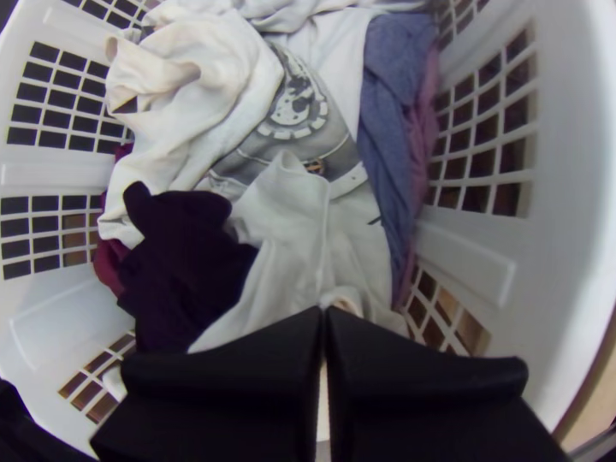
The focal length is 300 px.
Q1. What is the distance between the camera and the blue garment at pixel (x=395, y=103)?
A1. 8.5 inches

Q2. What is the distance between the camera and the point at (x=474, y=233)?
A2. 5.5 inches

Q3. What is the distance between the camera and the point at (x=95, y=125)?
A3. 10.0 inches

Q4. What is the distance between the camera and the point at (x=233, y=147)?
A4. 8.7 inches

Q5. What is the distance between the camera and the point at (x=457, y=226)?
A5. 6.5 inches

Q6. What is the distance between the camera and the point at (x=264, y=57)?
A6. 8.1 inches

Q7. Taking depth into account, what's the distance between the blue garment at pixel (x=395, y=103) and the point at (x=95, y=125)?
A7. 12.3 inches

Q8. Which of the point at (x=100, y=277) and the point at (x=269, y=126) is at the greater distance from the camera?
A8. the point at (x=100, y=277)

